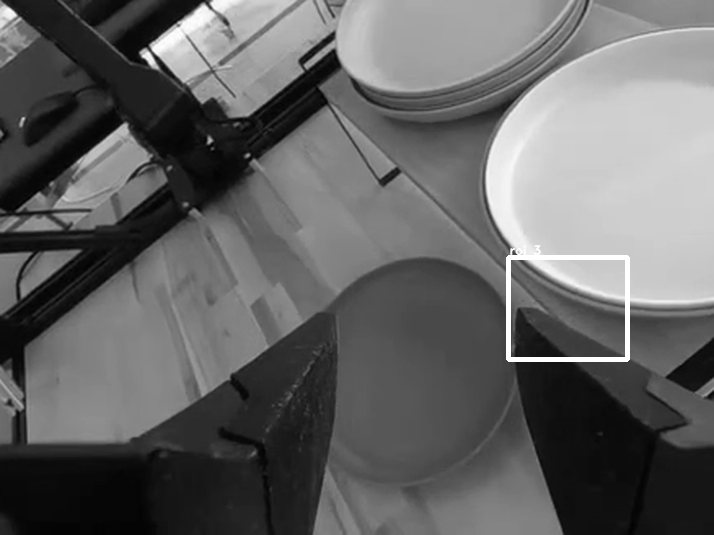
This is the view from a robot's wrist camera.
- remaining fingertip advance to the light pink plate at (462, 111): 27.5 centimetres
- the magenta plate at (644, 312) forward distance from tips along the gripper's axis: 11.4 centimetres
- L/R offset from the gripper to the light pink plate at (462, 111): 4.7 centimetres to the right
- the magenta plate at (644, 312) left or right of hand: Right
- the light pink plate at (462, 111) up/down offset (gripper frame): 1.1 centimetres up
